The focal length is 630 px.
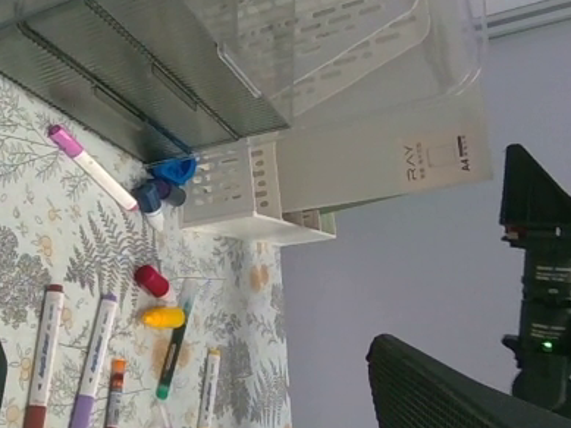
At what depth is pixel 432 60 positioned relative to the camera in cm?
49.2

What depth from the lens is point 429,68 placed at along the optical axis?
50.3 cm

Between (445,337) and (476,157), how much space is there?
1.178 feet

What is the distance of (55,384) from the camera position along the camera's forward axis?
45.0cm

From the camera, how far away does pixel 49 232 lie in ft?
1.557

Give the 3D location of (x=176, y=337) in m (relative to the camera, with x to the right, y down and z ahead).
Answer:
(-0.112, 0.127, 0.631)

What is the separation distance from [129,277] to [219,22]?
26.2 centimetres

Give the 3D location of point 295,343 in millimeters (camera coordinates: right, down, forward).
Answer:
(13, 204, 992)

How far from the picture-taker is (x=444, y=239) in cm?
98.9

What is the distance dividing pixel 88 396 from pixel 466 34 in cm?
39.1

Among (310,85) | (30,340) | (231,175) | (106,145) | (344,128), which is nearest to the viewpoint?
(30,340)

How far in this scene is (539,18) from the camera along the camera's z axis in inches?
38.79

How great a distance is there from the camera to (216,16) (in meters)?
0.405

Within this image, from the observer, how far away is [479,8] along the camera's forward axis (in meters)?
0.539

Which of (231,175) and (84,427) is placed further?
(231,175)

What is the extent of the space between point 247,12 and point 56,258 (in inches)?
9.24

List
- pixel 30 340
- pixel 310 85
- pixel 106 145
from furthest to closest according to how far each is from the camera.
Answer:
pixel 106 145
pixel 310 85
pixel 30 340

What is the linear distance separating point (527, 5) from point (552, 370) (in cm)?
58.4

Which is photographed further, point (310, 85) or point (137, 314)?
point (137, 314)

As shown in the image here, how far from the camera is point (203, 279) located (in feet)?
2.365

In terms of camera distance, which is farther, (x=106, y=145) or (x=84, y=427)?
(x=106, y=145)

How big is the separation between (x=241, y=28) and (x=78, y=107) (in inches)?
6.37

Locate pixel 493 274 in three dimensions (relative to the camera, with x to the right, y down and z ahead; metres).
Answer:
(0.296, 0.091, 0.963)
